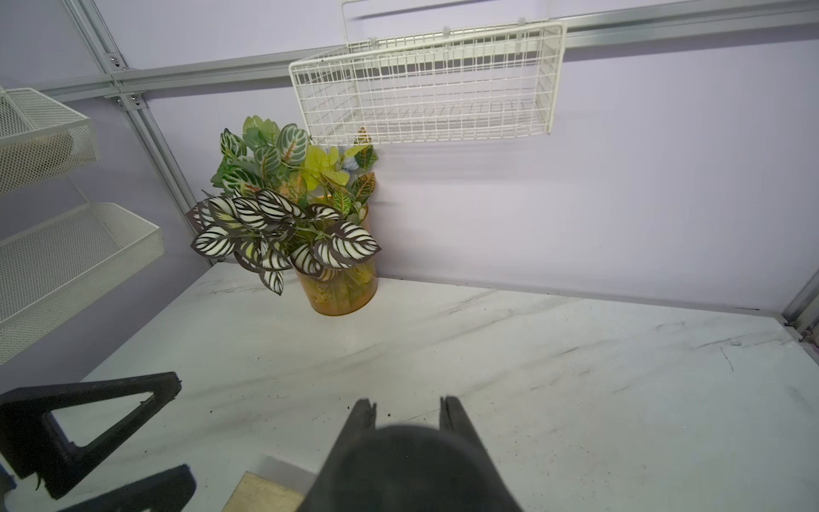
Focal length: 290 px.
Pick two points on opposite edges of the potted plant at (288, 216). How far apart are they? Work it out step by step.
Real span ≈ 26.3 cm
Edges: (279, 294), (299, 129)
Span in the image = sqrt((299 - 279)^2 + (294 - 129)^2) = 166 px
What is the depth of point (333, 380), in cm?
44.8
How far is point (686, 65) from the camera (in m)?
0.349
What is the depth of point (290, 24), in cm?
43.7
